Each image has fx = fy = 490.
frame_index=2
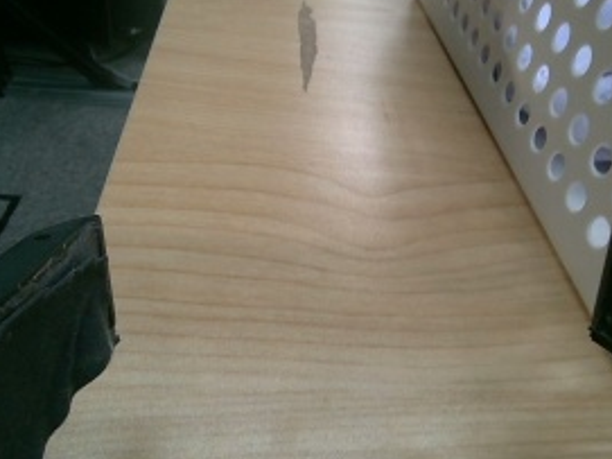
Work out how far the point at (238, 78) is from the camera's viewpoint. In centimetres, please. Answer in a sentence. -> In this image, the depth of the point at (238, 78) is roughly 21.8 cm.
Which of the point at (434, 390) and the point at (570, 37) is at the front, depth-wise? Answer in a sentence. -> The nearer to the camera, of the point at (434, 390) and the point at (570, 37), is the point at (434, 390).
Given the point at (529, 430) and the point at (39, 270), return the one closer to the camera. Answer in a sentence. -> Between the point at (39, 270) and the point at (529, 430), the nearer to the camera turns out to be the point at (39, 270).
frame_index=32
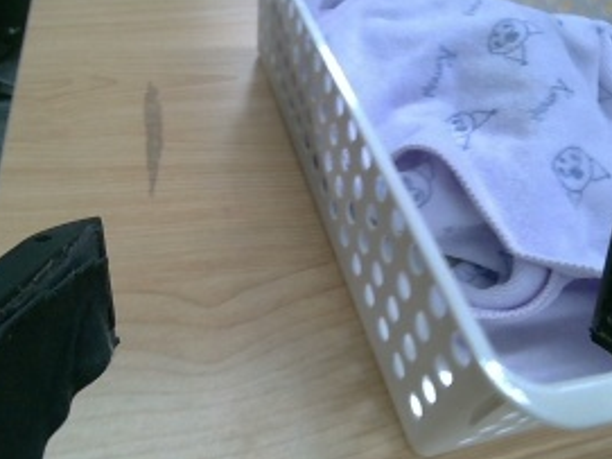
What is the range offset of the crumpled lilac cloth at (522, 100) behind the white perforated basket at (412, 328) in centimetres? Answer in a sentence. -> The distance from the camera to the crumpled lilac cloth at (522, 100) exceeds that to the white perforated basket at (412, 328) by 6.0 cm.
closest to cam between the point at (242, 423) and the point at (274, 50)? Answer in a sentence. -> Checking the point at (242, 423) against the point at (274, 50), the one with less depth is the point at (242, 423).
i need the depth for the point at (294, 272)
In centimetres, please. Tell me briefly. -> The point at (294, 272) is at a depth of 22.3 cm.
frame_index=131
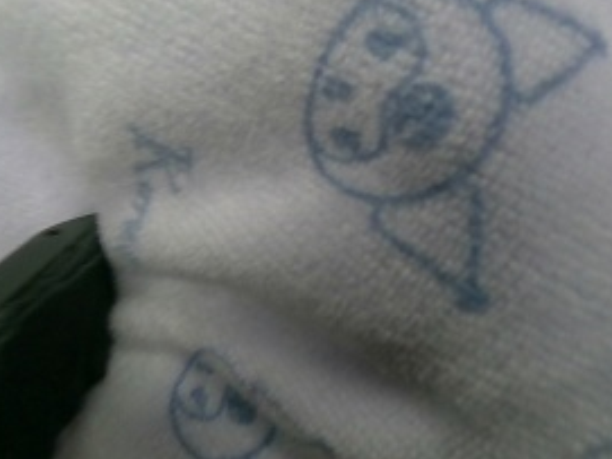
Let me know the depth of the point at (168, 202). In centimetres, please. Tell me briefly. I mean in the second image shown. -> The depth of the point at (168, 202) is 23.9 cm.
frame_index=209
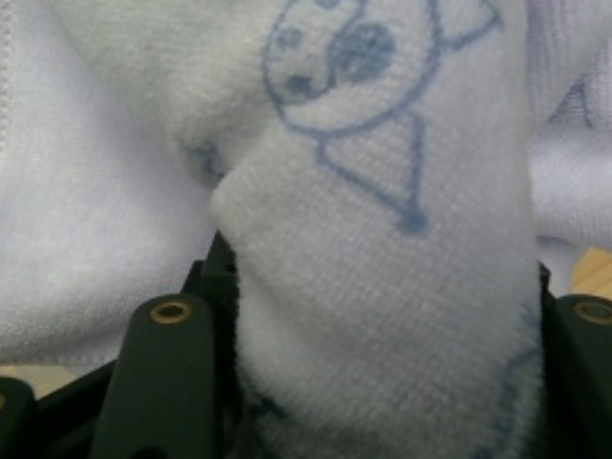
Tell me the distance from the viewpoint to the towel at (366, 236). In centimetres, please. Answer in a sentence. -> The towel at (366, 236) lies at roughly 5.7 cm from the camera.
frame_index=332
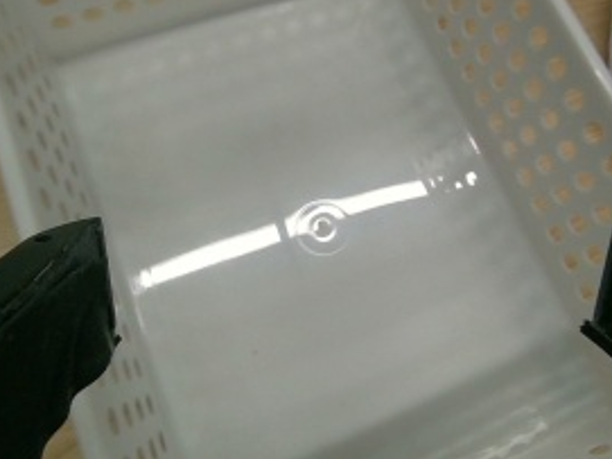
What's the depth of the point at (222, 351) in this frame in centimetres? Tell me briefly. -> The depth of the point at (222, 351) is 22.0 cm.
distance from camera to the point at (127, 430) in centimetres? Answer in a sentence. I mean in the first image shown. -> The distance from the camera to the point at (127, 430) is 11.2 cm.
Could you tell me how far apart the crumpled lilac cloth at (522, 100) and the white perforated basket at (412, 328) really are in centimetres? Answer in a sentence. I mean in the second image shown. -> The distance separating the crumpled lilac cloth at (522, 100) and the white perforated basket at (412, 328) is roughly 12.6 cm.
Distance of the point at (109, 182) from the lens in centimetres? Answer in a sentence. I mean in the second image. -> From the lens, the point at (109, 182) is about 24.1 cm away.
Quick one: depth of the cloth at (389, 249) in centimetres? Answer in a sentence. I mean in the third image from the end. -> From the lens, the cloth at (389, 249) is about 6.5 cm away.
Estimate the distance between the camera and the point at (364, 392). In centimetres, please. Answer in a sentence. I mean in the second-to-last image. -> The picture puts the point at (364, 392) at a depth of 6.1 cm.
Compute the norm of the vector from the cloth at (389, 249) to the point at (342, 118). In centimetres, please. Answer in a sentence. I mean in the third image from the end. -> The cloth at (389, 249) and the point at (342, 118) sit about 1.8 cm from each other.
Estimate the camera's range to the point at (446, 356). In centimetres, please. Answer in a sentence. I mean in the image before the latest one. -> The range from the camera to the point at (446, 356) is 6.2 cm.
